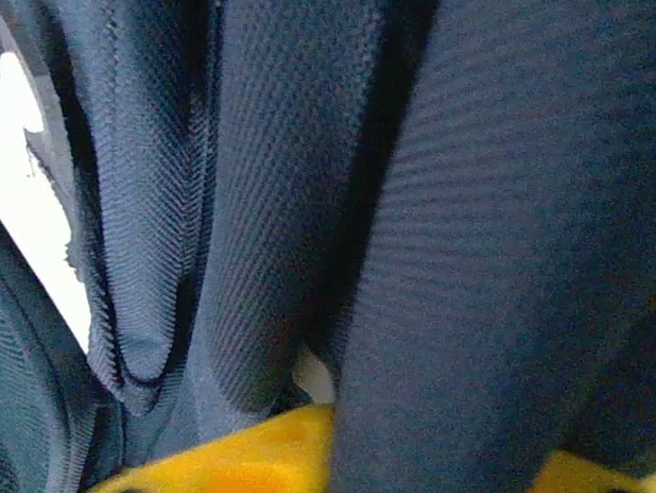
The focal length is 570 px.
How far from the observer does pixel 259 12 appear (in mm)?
62

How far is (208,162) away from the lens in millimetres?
92

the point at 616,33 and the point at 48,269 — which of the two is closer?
the point at 616,33

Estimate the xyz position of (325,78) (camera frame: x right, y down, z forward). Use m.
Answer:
(0.000, -0.019, 0.062)

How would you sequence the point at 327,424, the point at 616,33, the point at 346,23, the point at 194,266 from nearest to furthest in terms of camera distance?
the point at 616,33 → the point at 346,23 → the point at 327,424 → the point at 194,266

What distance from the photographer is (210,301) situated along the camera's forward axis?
0.089m

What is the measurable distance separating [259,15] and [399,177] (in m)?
0.024

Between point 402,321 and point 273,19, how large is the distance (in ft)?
0.115

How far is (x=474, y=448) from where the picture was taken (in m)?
0.053

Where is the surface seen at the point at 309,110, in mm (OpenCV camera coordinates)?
(-2, -16, 65)

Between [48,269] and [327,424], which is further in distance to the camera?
[48,269]

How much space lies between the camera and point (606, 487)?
2.48 inches

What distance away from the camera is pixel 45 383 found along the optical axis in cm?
15.6

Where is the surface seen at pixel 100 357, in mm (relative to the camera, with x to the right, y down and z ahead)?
(-52, 25, 135)

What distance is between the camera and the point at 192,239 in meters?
0.101

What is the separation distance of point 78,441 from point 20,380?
2.3 cm

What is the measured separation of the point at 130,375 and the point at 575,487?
10.2cm

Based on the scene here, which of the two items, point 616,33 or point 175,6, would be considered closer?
point 616,33

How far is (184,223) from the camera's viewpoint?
0.099m

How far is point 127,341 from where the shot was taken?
12.7 cm

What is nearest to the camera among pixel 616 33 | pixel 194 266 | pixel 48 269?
pixel 616 33

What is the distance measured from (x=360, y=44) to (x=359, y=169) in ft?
0.050
